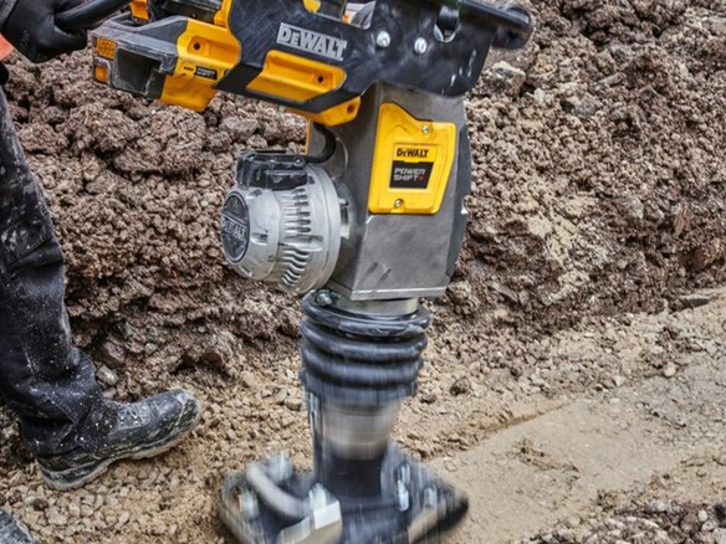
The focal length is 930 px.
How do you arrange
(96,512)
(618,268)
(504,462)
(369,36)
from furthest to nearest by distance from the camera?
(618,268), (504,462), (96,512), (369,36)

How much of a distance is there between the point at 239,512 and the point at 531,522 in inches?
40.5

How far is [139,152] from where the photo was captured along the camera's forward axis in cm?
274

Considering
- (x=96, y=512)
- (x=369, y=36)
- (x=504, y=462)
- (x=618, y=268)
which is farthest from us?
(x=618, y=268)

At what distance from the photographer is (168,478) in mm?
2380

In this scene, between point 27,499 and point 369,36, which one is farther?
point 27,499

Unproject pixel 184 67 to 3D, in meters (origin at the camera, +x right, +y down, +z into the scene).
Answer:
(-0.27, -0.30, 1.37)

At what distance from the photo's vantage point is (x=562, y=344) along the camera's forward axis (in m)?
3.27

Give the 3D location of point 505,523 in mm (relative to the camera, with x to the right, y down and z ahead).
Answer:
(363, 643, 2388)

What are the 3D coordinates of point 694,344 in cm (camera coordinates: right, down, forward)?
(117, 26, 334)

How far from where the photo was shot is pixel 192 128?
2.85m

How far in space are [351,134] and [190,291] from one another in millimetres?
1328

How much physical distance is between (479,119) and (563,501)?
1.52 meters

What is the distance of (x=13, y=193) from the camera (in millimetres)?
2027

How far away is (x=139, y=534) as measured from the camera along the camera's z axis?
2208 mm

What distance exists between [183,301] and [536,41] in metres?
1.99

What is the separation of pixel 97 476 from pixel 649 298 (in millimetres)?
2197

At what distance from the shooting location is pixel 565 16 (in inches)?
160

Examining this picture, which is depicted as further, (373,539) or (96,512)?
(96,512)

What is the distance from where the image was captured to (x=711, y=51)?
4.14 metres

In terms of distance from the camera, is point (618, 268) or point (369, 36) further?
point (618, 268)

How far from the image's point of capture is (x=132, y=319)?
2.64 meters

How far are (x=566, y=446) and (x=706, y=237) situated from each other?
1.44 m
